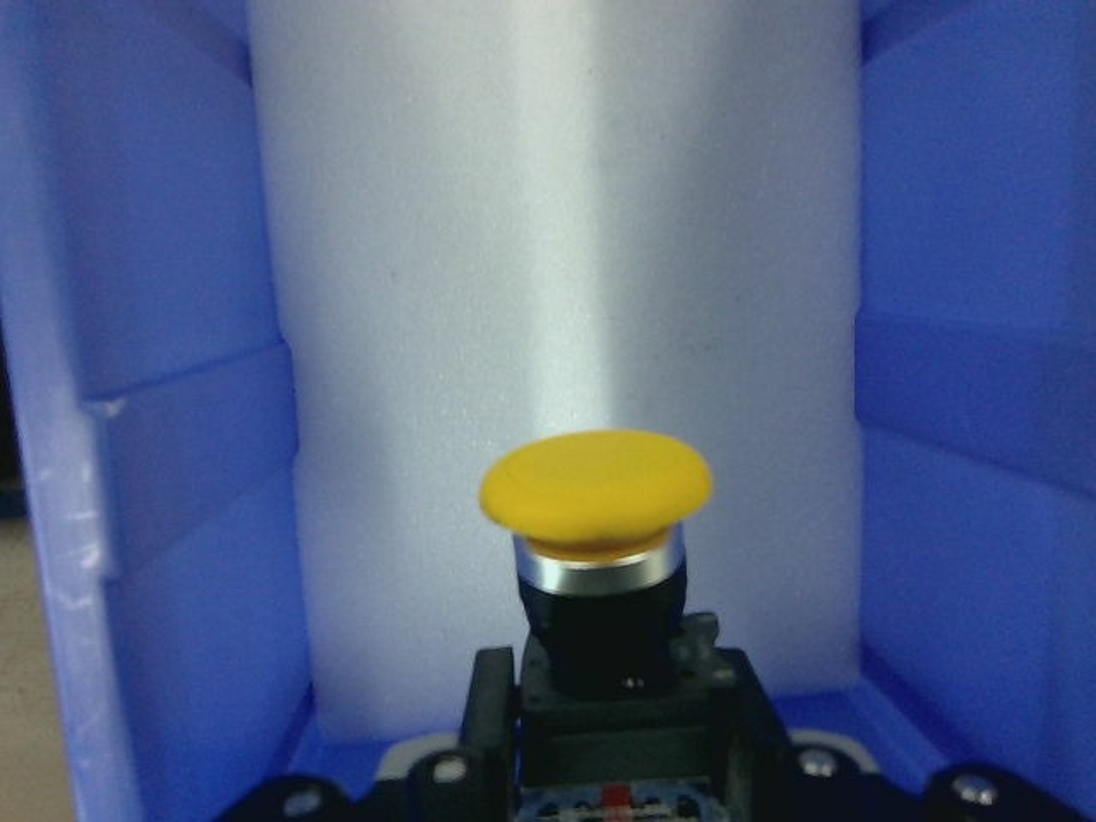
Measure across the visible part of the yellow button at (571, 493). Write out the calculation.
Real size ~ 4.2 cm
Endpoints: (480, 501), (712, 482)
Size in the image = sqrt((712 - 480)**2 + (501 - 482)**2) = 233 px
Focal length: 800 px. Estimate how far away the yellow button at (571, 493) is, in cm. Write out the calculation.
Depth = focal length * real size / size in the image = 800 * 4.2 / 233 = 14.4 cm
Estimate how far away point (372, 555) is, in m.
0.242
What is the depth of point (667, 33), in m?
0.226
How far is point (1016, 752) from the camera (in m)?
0.184
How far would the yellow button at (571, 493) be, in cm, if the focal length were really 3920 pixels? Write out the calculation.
Depth = focal length * real size / size in the image = 3920 * 4.2 / 233 = 70.7 cm
